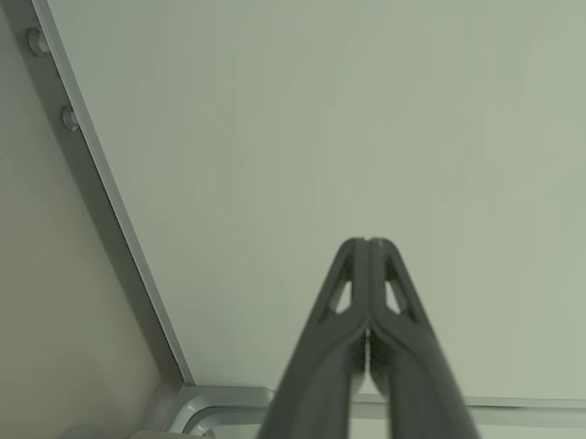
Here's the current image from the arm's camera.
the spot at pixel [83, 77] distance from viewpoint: 639 mm
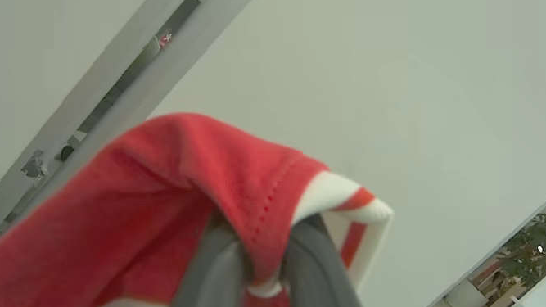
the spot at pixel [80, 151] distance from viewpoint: 474 mm
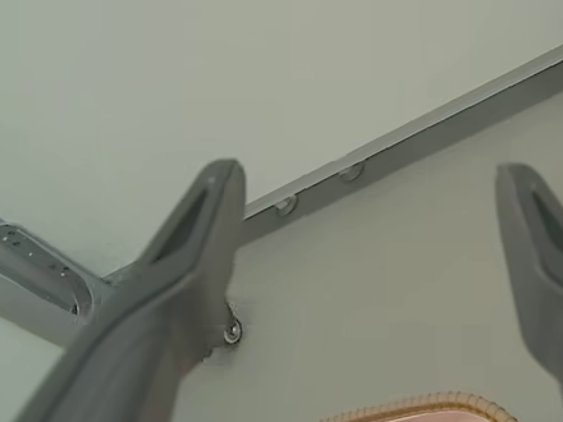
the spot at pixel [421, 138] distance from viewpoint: 826 mm
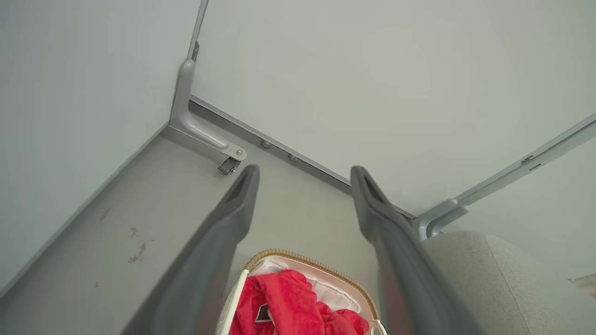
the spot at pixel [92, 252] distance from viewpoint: 392 mm
